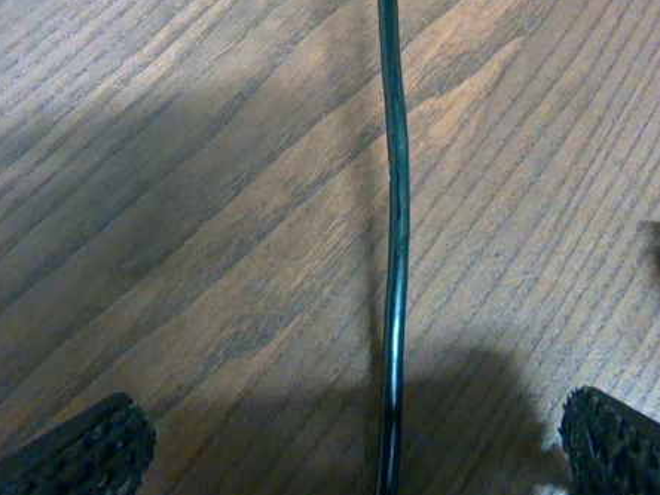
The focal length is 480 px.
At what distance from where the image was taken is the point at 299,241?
123 mm

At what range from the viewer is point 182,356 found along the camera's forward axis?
0.378 feet

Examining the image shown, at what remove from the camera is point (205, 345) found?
11.6 cm

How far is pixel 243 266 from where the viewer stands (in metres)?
0.122

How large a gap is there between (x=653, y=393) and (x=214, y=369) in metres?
0.101

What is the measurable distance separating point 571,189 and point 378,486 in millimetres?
87

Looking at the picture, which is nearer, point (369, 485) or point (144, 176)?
point (369, 485)

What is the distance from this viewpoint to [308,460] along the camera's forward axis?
10.6 cm

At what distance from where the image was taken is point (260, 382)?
0.112 metres

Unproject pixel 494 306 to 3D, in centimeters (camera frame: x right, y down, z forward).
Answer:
(4.0, 1.4, 11.4)

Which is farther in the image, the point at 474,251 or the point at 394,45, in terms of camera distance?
the point at 394,45

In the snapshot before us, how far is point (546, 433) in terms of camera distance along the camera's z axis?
10.4 centimetres

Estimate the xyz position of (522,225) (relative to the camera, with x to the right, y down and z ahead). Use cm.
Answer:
(4.9, -0.6, 12.1)

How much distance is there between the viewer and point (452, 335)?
11.3 cm

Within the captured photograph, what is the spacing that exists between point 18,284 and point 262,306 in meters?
0.062

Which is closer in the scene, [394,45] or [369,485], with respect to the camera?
[369,485]

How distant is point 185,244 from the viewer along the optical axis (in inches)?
4.92

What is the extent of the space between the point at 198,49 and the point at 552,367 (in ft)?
0.430

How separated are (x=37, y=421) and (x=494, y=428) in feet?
0.339

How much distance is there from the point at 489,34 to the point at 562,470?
11.9 centimetres

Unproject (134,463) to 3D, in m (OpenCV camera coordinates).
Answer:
(-0.038, 0.043, 0.096)
